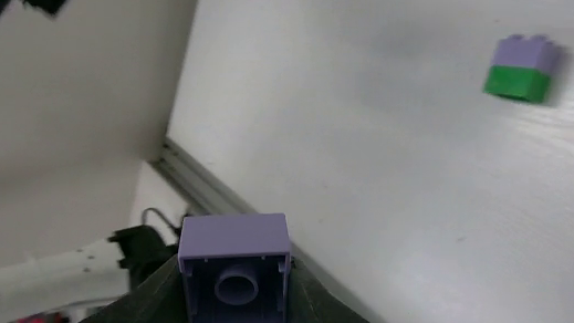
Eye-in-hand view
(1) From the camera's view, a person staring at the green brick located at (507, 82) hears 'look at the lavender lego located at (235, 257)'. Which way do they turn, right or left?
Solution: left
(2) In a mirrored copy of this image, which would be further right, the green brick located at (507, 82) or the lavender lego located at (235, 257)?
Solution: the lavender lego
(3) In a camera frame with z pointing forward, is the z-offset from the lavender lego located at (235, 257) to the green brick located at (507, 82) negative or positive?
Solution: positive
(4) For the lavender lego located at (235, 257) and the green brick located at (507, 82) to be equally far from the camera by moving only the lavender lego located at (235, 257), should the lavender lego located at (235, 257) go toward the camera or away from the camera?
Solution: away from the camera
